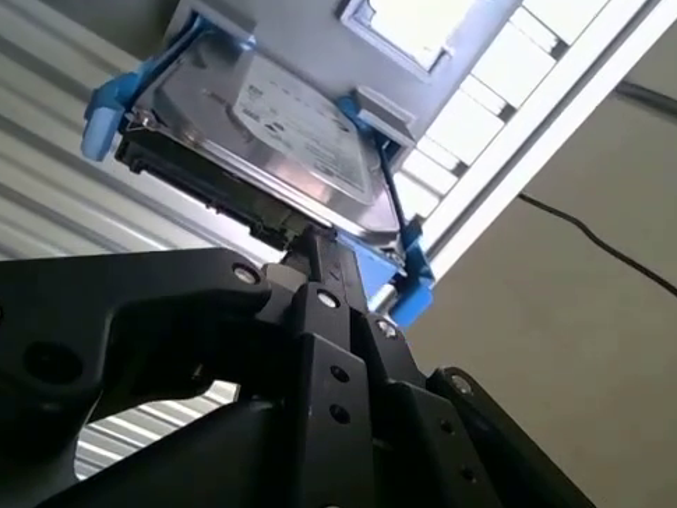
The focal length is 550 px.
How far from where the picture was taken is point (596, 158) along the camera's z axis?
4.058 ft

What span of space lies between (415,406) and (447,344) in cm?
142.3

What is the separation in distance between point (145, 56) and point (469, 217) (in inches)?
8.24

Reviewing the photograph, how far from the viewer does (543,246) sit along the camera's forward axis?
1.333m

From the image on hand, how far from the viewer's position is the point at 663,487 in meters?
1.821

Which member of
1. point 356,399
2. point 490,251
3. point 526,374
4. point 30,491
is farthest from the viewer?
point 526,374

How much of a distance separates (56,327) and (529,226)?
1325 mm

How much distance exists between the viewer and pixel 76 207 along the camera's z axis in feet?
1.083

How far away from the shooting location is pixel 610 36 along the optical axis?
0.307m

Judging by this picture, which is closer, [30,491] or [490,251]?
[30,491]

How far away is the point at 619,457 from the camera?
68.41 inches

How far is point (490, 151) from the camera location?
33.2 cm

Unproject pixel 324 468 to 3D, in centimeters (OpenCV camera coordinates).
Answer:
(-0.2, 2.7, 6.8)

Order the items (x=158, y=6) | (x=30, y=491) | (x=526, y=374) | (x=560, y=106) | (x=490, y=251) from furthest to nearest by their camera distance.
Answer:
(x=526, y=374) → (x=490, y=251) → (x=560, y=106) → (x=158, y=6) → (x=30, y=491)

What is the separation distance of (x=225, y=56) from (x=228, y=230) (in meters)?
0.130

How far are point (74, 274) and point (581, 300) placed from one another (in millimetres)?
1492

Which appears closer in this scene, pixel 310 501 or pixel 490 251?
pixel 310 501

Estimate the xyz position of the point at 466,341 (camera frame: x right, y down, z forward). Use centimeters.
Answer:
(33.9, 23.3, 146.6)

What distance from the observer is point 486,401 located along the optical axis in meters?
0.110

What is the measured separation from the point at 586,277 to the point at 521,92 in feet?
3.903

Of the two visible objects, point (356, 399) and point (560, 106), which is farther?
point (560, 106)

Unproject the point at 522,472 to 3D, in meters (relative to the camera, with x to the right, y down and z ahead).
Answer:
(0.032, 0.038, 0.094)

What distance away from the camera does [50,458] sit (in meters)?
0.065
